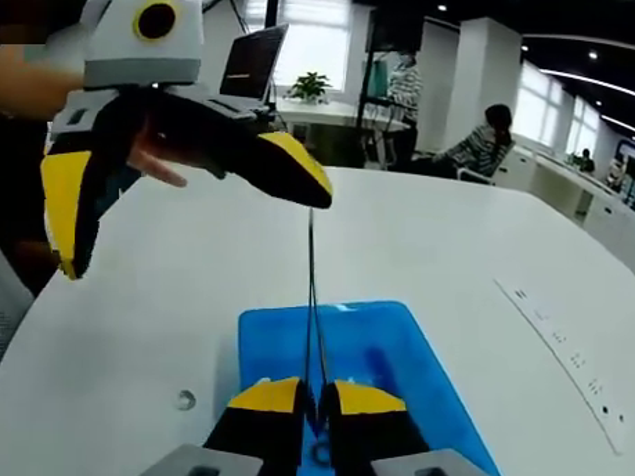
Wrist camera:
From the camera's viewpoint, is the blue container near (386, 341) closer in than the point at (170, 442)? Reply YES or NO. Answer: NO
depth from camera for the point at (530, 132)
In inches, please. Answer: 157.1
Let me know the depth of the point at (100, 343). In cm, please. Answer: 19.1
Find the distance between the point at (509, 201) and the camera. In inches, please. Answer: 27.7
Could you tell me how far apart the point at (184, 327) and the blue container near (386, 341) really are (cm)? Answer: 17.2
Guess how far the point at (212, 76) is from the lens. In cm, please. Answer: 366.9
